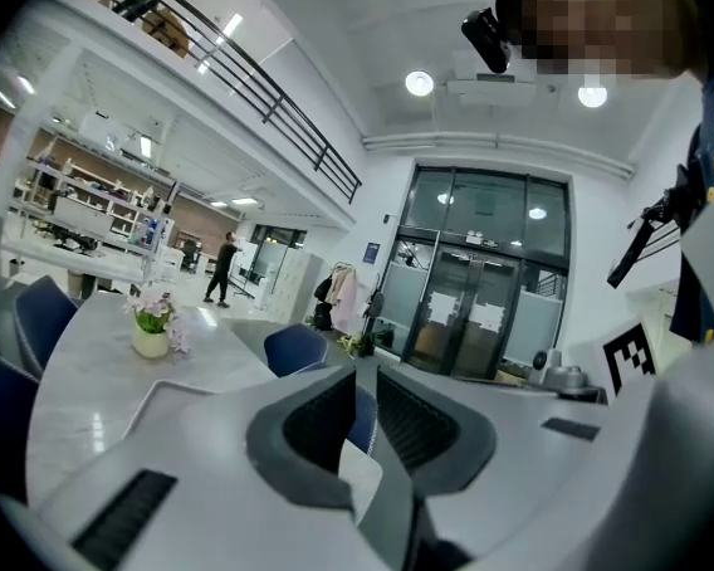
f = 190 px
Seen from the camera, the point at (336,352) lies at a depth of 3.19 m.
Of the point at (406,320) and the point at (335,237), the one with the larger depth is the point at (335,237).
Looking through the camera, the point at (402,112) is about 3.49 m away.
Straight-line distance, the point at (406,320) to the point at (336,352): 1.57 m.
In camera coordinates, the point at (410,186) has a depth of 4.13 m.
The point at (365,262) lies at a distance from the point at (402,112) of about 3.77 m.
